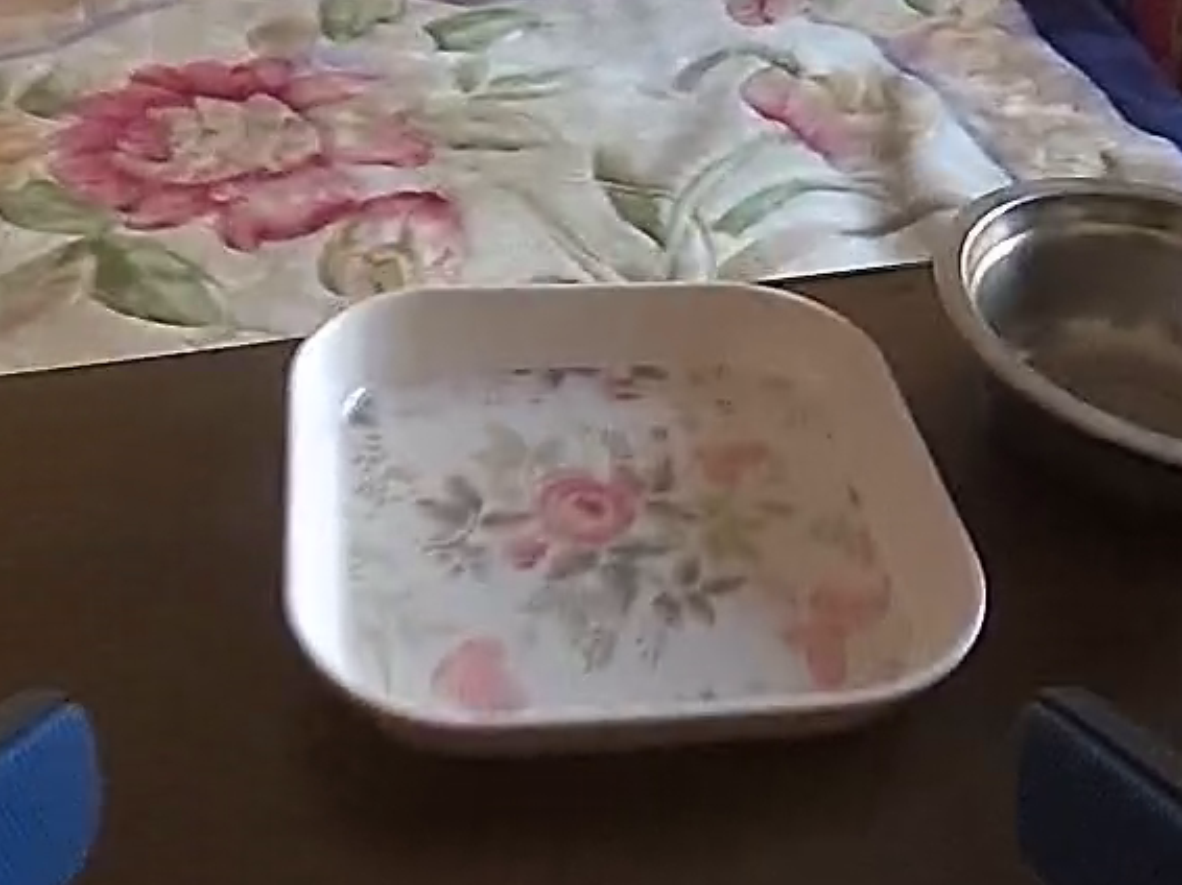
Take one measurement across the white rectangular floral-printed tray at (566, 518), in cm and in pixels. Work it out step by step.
Actual span ≈ 14.5 cm
Edge pixels: (288, 522), (956, 511)
Span in pixels = sqrt((956 - 288)^2 + (522 - 511)^2) = 668 px
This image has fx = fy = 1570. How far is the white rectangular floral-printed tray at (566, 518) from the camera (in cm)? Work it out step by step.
Depth = focal length * actual span / span in pixels = 1570 * 14.5 / 668 = 34.1 cm
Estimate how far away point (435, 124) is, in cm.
107.4
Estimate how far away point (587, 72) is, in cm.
116.5
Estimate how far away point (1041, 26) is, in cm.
129.7
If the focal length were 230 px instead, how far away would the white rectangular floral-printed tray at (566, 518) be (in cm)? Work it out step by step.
Depth = focal length * actual span / span in pixels = 230 * 14.5 / 668 = 5.0 cm
